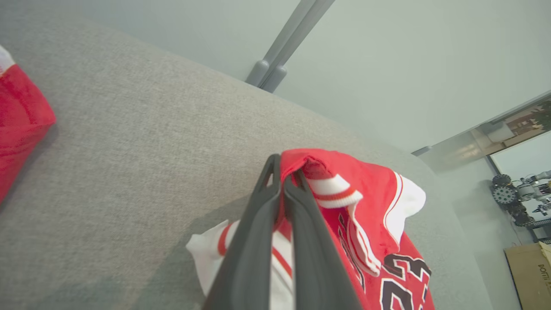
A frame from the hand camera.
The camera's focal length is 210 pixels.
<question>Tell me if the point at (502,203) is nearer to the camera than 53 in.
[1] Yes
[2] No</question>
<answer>2</answer>
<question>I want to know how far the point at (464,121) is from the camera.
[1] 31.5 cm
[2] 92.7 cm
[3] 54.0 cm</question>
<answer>2</answer>
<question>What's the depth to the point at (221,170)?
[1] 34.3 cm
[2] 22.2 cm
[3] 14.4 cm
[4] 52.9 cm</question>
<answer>2</answer>
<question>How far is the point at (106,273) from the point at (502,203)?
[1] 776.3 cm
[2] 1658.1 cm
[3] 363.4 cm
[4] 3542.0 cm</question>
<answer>3</answer>
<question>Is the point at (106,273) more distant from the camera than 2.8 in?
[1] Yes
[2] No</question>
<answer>1</answer>
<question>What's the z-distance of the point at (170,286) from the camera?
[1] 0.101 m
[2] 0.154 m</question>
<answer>2</answer>
